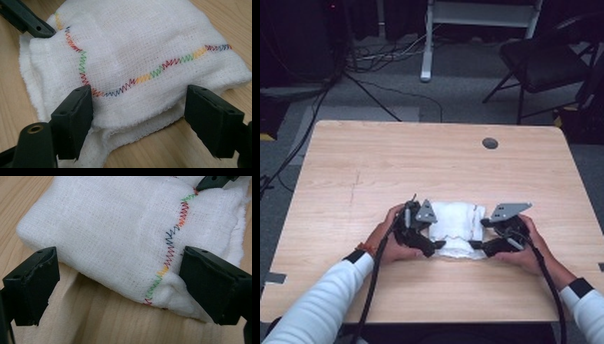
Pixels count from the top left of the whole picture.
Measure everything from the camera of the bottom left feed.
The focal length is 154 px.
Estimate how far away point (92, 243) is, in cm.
8.6
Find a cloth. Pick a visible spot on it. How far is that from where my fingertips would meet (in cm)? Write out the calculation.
Where the fingertips would meet: at (122, 262), depth: about 11.2 cm
Cloth: at (118, 227), depth: about 8.7 cm
Ahead = object depth - fingertip depth = 8.7 - 11.2 = -2.5 cm
Right of the fingertips: about -0.5 cm
Down from the fingertips: about -2.0 cm
Distance = sqrt(ahead^2 + right^2 + down^2) = sqrt((-2.5)^2 + (-0.5)^2 + (-2.0)^2) = 3.2 cm
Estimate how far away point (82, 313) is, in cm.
10.1
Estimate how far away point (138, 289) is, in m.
0.082
